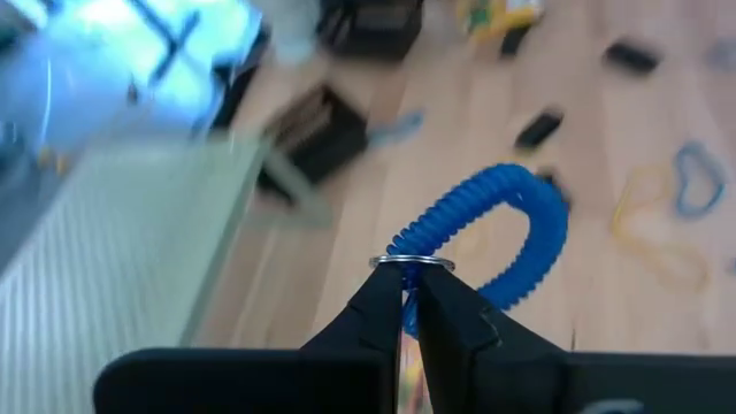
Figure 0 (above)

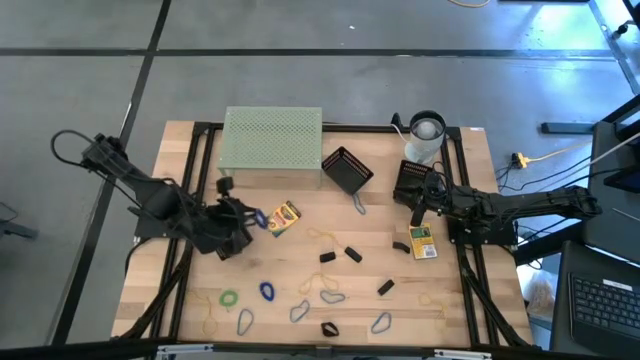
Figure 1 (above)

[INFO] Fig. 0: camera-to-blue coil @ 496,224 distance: 14.9 inches.
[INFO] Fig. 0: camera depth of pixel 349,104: 18.6 inches.
